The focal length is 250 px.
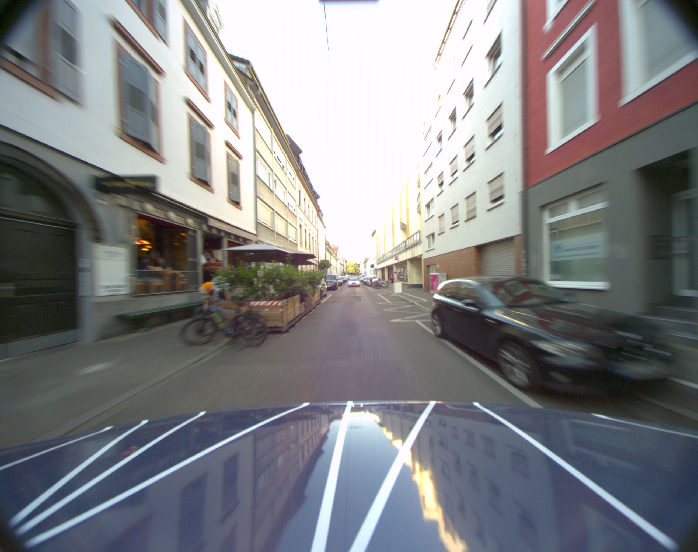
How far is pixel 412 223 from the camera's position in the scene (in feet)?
86.0

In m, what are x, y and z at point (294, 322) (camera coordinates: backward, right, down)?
(-8.04, -1.82, 1.43)

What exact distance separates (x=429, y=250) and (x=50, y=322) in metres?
19.2

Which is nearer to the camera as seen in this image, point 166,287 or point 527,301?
point 527,301

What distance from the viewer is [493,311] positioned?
221 inches

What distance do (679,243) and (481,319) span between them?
16.0 ft

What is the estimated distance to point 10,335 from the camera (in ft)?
14.0

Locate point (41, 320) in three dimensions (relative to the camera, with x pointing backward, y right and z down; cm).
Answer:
(-466, -587, 80)

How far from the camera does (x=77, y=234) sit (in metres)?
5.17

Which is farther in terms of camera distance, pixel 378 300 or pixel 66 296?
pixel 378 300

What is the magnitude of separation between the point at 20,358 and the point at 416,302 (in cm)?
1393

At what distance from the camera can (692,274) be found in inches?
190

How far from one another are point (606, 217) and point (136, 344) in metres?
11.4

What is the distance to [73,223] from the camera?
510cm

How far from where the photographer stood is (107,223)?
18.7ft

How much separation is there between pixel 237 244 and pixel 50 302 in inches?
293

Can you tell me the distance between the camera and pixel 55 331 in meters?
4.90

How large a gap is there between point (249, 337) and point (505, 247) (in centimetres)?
1006

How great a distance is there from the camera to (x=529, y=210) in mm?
8016

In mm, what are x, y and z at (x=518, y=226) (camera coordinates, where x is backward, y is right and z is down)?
(-8677, 5943, -1854)

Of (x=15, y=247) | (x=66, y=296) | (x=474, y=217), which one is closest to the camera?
(x=15, y=247)

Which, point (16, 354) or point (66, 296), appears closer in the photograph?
point (16, 354)

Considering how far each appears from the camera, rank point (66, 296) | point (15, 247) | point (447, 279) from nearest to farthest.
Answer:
point (15, 247), point (66, 296), point (447, 279)
